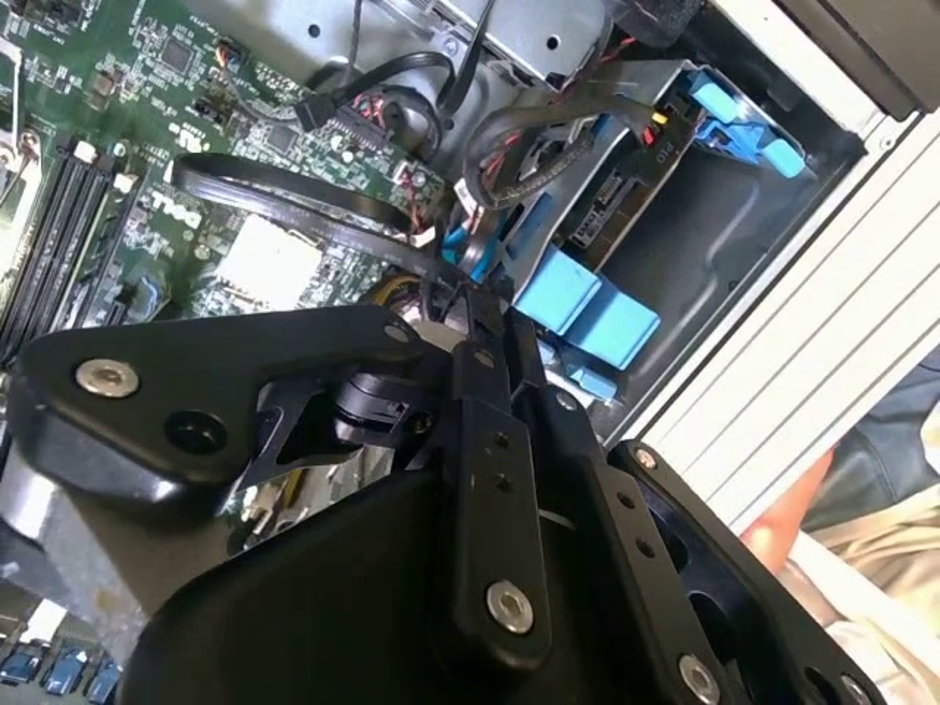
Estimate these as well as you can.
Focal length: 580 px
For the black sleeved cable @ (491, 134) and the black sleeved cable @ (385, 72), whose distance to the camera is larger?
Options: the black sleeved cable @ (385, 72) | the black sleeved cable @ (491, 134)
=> the black sleeved cable @ (385, 72)
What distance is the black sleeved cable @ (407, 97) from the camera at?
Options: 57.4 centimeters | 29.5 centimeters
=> 29.5 centimeters
